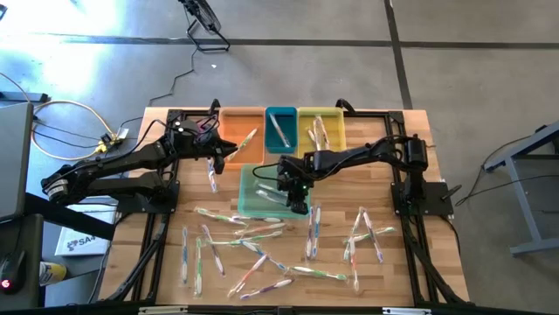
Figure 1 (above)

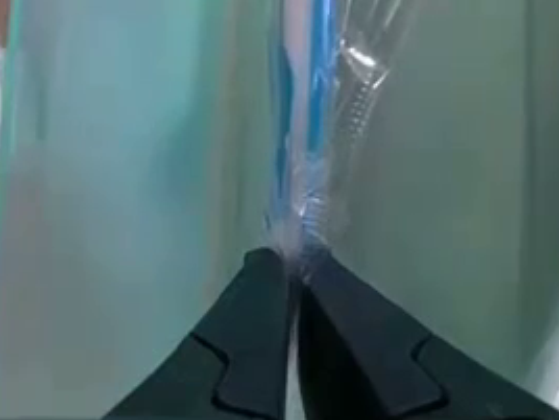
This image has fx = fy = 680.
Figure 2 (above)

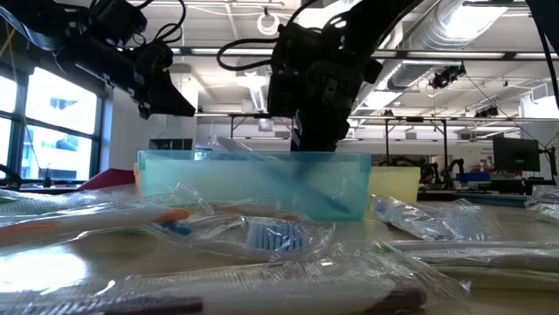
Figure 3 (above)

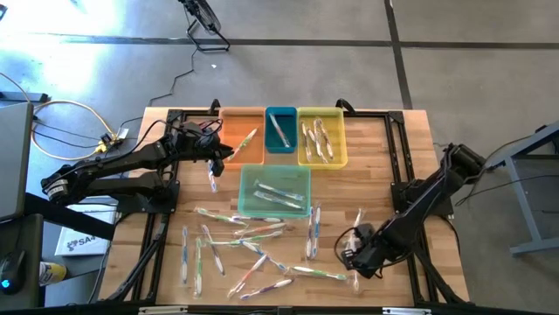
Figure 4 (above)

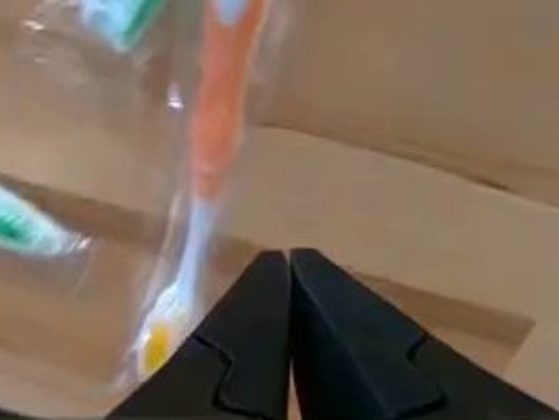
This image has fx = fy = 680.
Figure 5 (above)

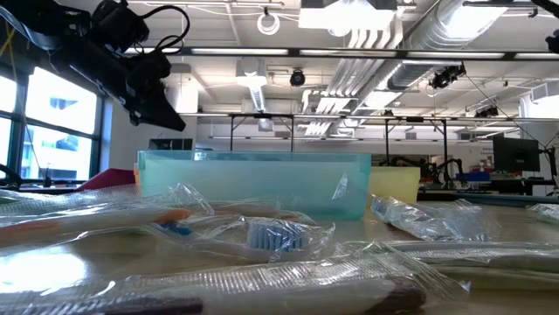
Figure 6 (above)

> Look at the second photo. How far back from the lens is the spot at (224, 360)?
6.9 cm
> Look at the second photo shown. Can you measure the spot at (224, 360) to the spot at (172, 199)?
9.4 cm
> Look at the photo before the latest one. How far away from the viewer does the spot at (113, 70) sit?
15.5 cm
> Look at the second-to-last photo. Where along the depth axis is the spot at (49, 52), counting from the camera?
15.3 cm
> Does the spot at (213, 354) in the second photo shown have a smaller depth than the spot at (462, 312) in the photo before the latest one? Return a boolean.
true
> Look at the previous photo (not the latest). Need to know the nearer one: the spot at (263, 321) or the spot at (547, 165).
the spot at (263, 321)
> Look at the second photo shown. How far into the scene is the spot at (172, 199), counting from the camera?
16.0 cm
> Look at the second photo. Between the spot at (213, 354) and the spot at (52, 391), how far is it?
11.5 cm
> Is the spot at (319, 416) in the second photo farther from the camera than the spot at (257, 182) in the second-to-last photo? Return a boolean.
false
